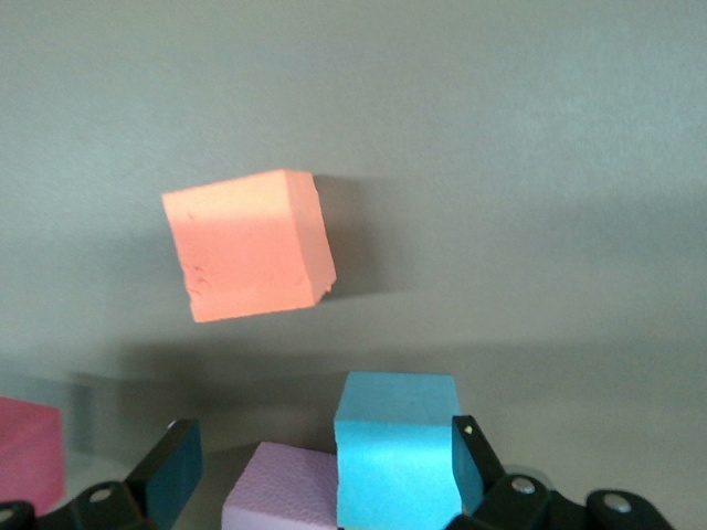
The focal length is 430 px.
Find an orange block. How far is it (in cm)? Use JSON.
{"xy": [254, 253], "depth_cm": 18.9}
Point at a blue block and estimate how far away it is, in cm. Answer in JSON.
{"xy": [393, 416], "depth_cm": 19.2}
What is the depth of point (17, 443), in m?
0.240
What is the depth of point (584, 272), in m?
0.227
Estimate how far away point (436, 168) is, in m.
0.228
